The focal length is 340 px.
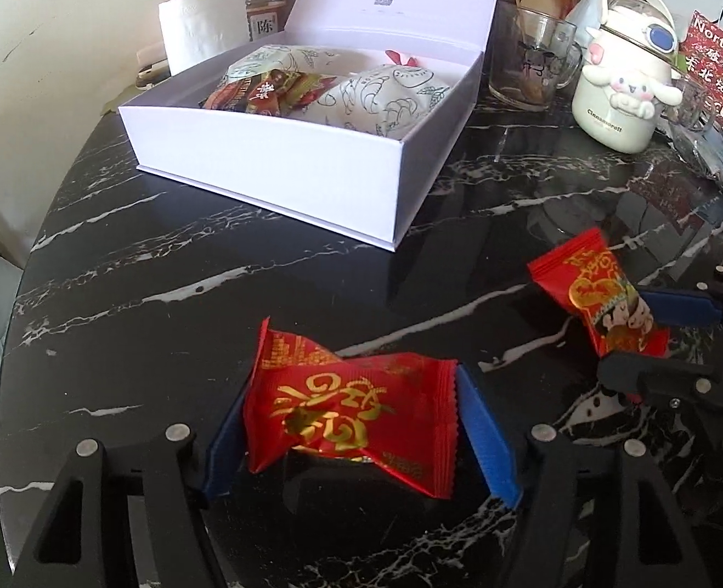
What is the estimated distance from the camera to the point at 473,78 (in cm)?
21.6

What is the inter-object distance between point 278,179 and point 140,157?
148 millimetres

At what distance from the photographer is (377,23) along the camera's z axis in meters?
0.26

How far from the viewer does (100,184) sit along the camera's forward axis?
0.21 meters

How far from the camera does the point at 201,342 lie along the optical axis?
13.5cm

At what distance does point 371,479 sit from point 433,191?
6.28 inches

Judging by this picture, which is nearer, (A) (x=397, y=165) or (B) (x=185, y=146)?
(A) (x=397, y=165)

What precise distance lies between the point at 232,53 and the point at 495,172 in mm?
263

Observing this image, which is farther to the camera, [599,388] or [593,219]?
[593,219]

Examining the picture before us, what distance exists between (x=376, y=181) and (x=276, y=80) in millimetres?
137

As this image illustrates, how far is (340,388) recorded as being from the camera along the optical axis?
0.10 meters

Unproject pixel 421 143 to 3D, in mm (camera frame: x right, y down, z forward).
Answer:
(27, -68, 141)

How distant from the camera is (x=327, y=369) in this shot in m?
0.10

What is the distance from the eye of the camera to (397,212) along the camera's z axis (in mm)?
149

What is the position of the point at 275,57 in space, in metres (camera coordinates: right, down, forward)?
(-0.074, -0.198, 0.227)

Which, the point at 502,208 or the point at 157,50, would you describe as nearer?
the point at 502,208

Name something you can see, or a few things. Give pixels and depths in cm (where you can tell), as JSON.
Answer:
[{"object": "white gift box", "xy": [274, 164], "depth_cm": 15.6}, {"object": "black marble table", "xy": [208, 279], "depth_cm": 15.5}, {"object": "paper roll", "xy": [202, 32], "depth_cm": 21.6}, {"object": "glass cup", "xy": [531, 59]}, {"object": "cream cartoon-dog mug", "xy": [619, 86], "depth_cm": 18.5}]

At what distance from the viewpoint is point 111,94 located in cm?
38.5
